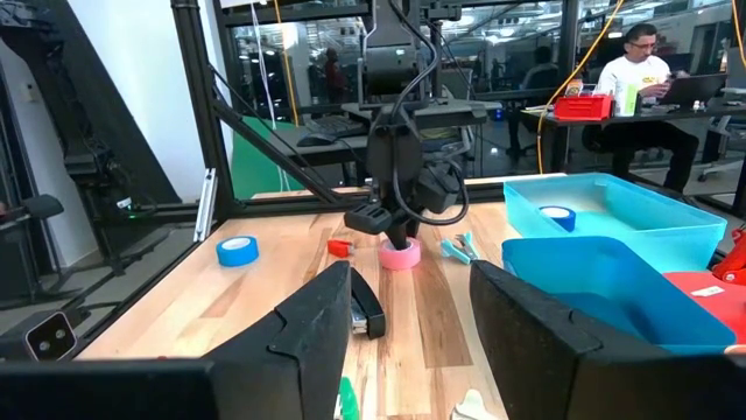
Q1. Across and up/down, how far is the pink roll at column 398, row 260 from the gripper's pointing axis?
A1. Go 1.2 cm right and 19.0 cm down.

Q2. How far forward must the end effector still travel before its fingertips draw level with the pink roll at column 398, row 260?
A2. Looks like 36.7 cm.

